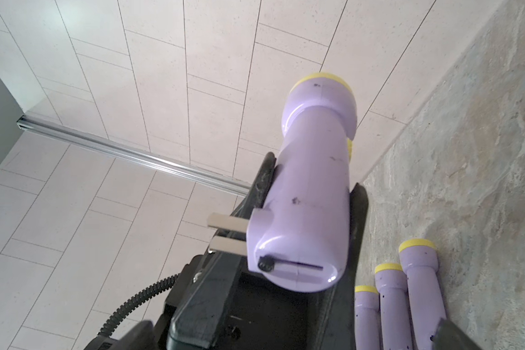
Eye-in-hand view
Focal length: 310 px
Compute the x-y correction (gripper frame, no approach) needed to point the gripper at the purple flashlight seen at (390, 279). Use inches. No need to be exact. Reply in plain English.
In gripper coordinates, pointing the fingers straight at the purple flashlight seen at (390, 279) calls for a shift of 6 in right and 10 in down.
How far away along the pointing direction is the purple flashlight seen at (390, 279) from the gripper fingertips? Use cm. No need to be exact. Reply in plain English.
Moving straight along its axis, the tool tip reaches the level of the purple flashlight seen at (390, 279) after 26 cm.
